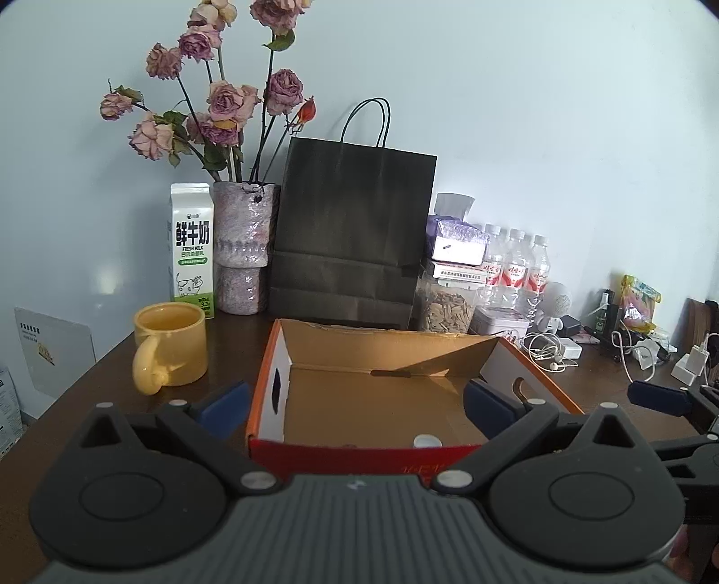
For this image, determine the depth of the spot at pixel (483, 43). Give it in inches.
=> About 21.0 in.
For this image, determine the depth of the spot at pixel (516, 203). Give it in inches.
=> About 25.7 in.
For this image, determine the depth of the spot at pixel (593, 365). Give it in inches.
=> About 22.6 in.
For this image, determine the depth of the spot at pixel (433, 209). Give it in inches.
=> About 25.4 in.
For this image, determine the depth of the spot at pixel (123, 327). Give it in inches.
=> About 27.9 in.
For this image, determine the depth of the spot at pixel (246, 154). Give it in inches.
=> About 22.2 in.
